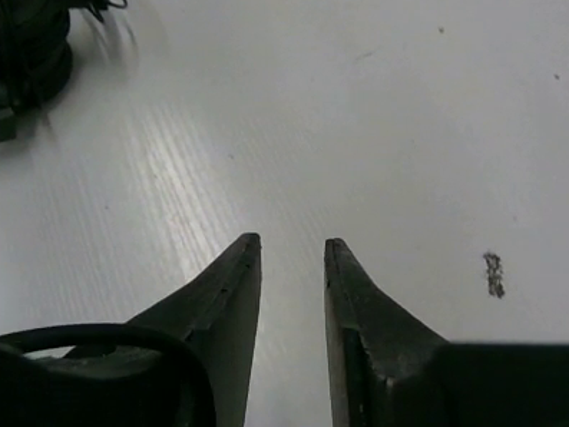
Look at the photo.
point (450, 80) distance to camera	15.5 inches
closest to lens, point (526, 394) or point (541, 234)	point (526, 394)
point (568, 78) distance from viewpoint	16.0 inches
camera-to-point (476, 204) distance	14.3 inches
point (479, 247) depth estimate	13.9 inches
